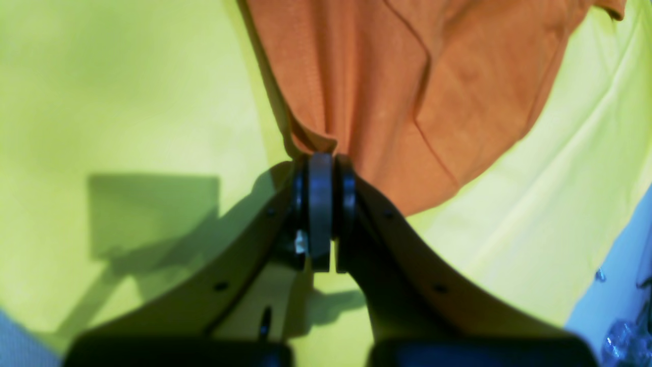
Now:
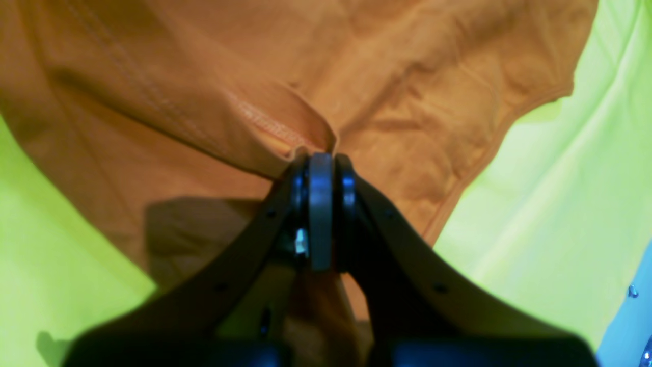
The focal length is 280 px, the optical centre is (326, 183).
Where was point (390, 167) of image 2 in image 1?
[432, 142]
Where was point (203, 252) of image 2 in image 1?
hidden
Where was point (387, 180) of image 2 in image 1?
[428, 153]
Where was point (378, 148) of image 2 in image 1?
[424, 123]
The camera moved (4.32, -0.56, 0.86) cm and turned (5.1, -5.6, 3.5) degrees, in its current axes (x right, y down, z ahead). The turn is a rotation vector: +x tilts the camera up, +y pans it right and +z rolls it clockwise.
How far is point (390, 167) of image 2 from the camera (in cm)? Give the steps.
In image 1: (432, 142)
Lens distortion: small
Without the rotation = (432, 142) rotated by (-5.1, 5.6, -3.5) degrees = (461, 159)
Parallax in x = 461 - 390 = 71 px
Pixels from centre = 461 - 326 = 135 px
Depth = (focal length * move right - pixels from centre * move ahead) / parallax = (280 * 4.32 - 135 * 0.86) / 71 = (1209.6 - 116.1) / 71 = 1093.5 / 71 = 15.4 cm
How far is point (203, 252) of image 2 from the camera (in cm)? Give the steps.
In image 1: hidden, so can't triangulate
Depth by eye ≈ 11.8 cm
